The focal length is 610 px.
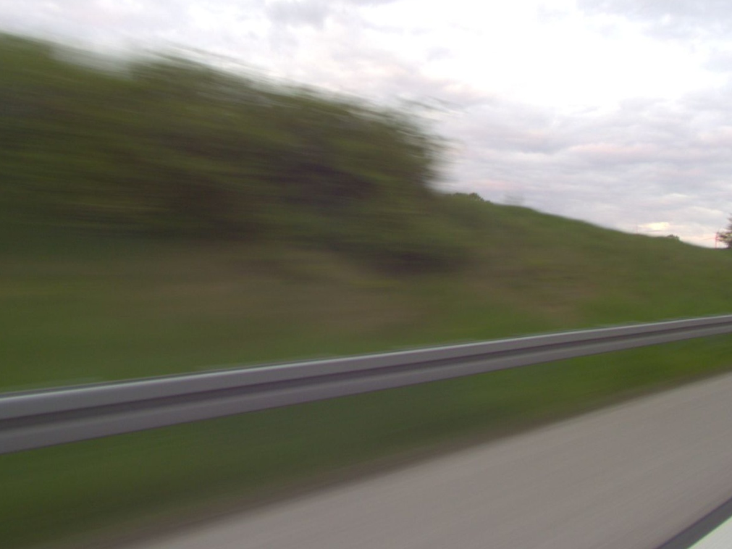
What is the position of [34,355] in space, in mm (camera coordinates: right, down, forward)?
(-3401, 796, 6218)

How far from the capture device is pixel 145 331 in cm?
721

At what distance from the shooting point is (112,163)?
32.4ft

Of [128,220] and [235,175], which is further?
[235,175]

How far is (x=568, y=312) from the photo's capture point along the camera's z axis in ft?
45.8

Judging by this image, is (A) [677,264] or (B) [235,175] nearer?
(B) [235,175]

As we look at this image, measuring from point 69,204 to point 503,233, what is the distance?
41.3ft

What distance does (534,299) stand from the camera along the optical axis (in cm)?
1387

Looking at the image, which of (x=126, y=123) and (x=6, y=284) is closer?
(x=6, y=284)

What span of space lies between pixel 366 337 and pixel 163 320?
2759 millimetres

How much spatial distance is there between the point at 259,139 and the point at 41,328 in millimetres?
6348

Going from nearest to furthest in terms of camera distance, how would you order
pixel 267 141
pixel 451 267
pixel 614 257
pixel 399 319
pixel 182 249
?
pixel 182 249, pixel 399 319, pixel 267 141, pixel 451 267, pixel 614 257

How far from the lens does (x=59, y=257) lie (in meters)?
8.25

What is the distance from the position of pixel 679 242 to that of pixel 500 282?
18144 mm

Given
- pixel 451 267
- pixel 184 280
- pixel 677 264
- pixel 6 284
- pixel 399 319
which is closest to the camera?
pixel 6 284

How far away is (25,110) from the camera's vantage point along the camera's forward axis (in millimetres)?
9349

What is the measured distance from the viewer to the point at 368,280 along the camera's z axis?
11.8 m

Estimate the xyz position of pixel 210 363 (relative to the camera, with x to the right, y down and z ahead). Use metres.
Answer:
(-1.67, 0.92, 6.56)

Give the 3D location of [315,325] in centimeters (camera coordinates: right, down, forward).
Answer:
(-76, 74, 926)

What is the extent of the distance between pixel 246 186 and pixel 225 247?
1140 millimetres

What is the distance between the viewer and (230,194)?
10.7 m

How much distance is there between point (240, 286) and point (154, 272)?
53.1 inches

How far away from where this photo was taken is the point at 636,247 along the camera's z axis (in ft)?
77.6
